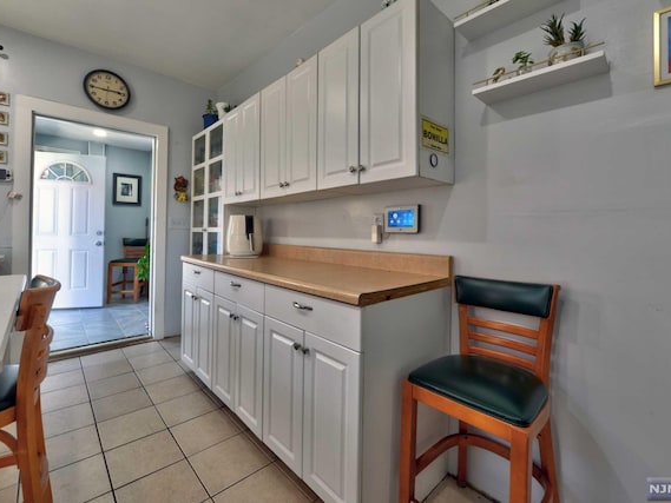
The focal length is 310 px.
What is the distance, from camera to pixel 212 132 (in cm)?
287

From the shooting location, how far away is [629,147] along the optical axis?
1087 mm

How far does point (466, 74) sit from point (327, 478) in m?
1.83

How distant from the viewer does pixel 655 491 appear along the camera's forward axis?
1.06 metres

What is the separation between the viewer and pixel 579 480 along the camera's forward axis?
1183 millimetres

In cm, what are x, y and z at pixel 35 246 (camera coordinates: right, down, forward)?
(-398, -6, 392)

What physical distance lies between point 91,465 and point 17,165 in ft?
7.67

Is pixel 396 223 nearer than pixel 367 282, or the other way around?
pixel 367 282

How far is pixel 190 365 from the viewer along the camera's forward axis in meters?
2.23

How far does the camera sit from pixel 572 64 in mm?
1082

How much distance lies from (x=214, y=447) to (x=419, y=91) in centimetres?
197

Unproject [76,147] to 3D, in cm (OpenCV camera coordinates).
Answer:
(-407, -162, 466)

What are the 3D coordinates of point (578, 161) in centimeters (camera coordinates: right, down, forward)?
(90, -33, 118)

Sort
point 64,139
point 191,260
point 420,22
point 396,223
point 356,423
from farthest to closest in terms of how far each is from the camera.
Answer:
point 64,139 → point 191,260 → point 396,223 → point 420,22 → point 356,423

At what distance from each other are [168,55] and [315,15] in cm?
144

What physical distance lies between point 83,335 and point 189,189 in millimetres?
1878

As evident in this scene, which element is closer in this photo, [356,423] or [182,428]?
[356,423]

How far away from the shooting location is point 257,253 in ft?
8.02

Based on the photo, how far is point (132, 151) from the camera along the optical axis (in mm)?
5077

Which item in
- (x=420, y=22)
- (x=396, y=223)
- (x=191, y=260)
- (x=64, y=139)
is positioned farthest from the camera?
(x=64, y=139)

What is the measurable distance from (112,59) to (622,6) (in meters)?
3.56

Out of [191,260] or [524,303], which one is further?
[191,260]

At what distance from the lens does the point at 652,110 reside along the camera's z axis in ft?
3.44
